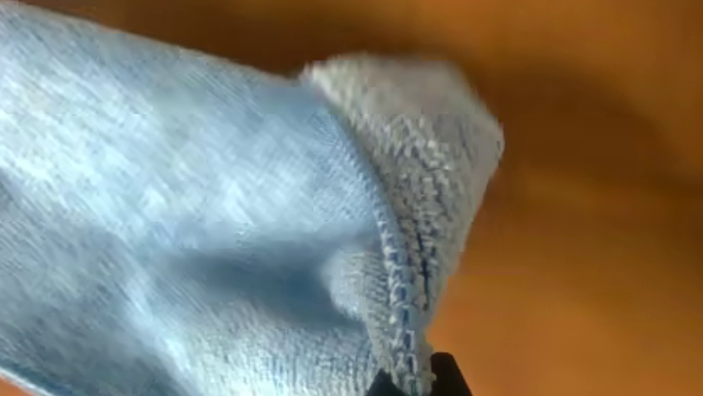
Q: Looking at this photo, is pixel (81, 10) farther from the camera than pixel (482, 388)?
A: Yes.
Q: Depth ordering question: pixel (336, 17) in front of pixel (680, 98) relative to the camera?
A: No.
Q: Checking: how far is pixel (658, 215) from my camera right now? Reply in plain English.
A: 0.236 m or so.
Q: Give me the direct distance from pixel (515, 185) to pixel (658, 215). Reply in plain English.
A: Estimated: 0.067 m.
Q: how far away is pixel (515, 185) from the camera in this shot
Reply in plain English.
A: Around 0.254 m.
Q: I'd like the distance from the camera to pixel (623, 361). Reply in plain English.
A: It's 0.226 m away.
